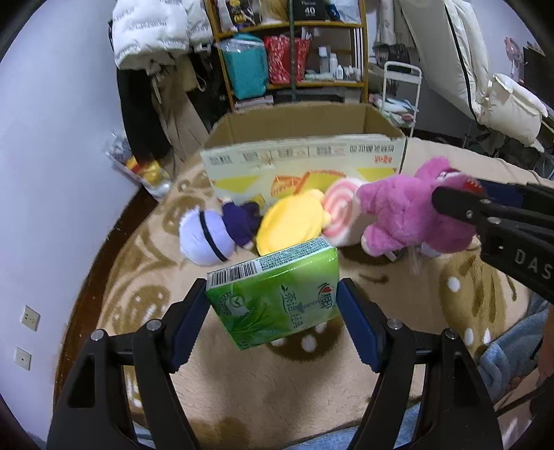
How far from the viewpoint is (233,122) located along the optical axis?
33.1 cm

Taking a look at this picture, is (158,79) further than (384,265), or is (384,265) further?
(158,79)

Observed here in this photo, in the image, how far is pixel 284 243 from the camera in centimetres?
20.1

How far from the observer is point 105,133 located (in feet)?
2.427

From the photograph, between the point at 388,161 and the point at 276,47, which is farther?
the point at 276,47

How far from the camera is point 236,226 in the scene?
0.246 m

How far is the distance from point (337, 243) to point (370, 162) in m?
0.104

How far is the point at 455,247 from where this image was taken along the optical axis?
0.399 feet

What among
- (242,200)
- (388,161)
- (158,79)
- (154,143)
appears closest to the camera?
(388,161)

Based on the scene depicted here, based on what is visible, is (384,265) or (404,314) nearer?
(404,314)

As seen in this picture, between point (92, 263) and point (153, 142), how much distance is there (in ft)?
2.196

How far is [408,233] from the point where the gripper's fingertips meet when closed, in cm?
10.0

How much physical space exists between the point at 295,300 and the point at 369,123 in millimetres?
324

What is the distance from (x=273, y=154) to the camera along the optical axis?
0.228 metres

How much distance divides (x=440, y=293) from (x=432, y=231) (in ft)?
0.462

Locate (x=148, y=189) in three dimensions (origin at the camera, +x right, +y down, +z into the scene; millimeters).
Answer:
(-690, -198, 1018)

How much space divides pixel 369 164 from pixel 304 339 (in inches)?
8.17

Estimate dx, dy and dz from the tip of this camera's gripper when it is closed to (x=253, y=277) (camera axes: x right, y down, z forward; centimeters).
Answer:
(-1.0, -0.9, -2.8)

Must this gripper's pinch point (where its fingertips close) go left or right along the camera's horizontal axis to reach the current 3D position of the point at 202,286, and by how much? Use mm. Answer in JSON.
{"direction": "left", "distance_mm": 36}

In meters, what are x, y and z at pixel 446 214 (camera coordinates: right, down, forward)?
(0.112, -0.007, 0.105)

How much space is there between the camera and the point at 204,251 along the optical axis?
9.18 inches

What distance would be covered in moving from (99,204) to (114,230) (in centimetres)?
16.7

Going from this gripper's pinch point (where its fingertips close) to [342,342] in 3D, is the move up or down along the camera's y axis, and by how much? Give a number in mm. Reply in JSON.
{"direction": "down", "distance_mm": 84}

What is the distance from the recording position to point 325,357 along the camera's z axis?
0.178 meters

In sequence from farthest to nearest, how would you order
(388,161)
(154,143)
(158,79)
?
1. (154,143)
2. (158,79)
3. (388,161)

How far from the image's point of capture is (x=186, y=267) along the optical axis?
0.890ft

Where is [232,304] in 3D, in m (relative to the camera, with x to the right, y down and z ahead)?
(-0.021, 0.040, 0.101)
